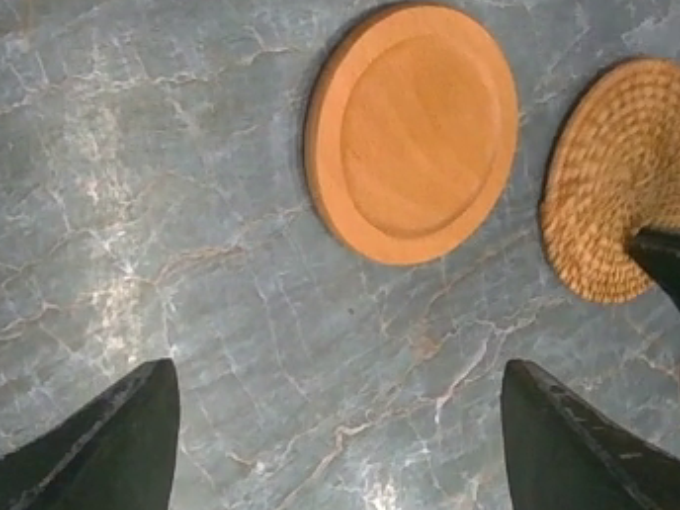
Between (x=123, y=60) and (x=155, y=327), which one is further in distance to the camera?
(x=155, y=327)

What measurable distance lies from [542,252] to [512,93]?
0.07 m

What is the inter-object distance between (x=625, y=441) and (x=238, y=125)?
186mm

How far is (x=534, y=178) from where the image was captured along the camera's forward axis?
34.2cm

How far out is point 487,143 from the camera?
31.4cm

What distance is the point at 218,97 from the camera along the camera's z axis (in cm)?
25.8

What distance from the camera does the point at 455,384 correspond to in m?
0.35

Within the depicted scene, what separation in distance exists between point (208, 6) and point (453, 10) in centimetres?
8.7

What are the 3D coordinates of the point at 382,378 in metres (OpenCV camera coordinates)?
(0.016, 0.047, 0.324)

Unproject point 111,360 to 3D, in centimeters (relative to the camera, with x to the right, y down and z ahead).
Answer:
(-6.9, 3.2, 26.0)

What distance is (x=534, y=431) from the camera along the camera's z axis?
11.9 centimetres

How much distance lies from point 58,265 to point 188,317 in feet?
0.15

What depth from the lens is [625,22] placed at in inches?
13.72

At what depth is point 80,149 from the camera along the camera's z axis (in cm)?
23.9

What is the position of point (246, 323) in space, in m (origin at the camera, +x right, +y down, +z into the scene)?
(-0.031, 0.023, 0.284)

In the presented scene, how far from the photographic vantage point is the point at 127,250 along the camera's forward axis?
254 millimetres

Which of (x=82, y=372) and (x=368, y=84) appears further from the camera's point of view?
(x=368, y=84)

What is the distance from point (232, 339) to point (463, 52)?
0.413 feet

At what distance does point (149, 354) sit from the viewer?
0.875 ft

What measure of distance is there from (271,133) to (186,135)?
2.9cm
